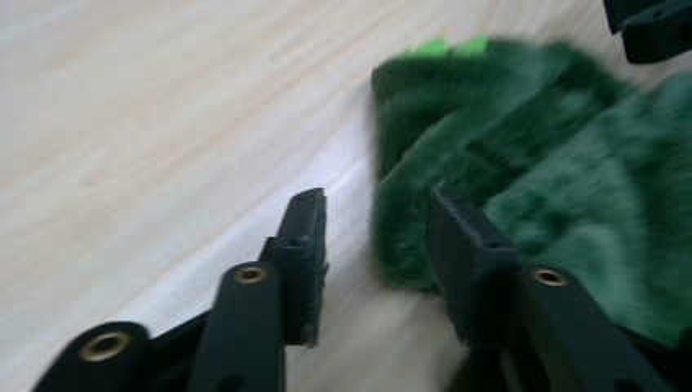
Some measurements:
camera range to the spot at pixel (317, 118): 168 mm
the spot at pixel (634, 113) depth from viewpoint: 137 mm
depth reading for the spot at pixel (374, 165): 158 mm
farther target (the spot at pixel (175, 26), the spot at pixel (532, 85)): The spot at pixel (175, 26)
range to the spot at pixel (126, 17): 188 mm
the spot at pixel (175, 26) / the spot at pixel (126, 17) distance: 27 mm
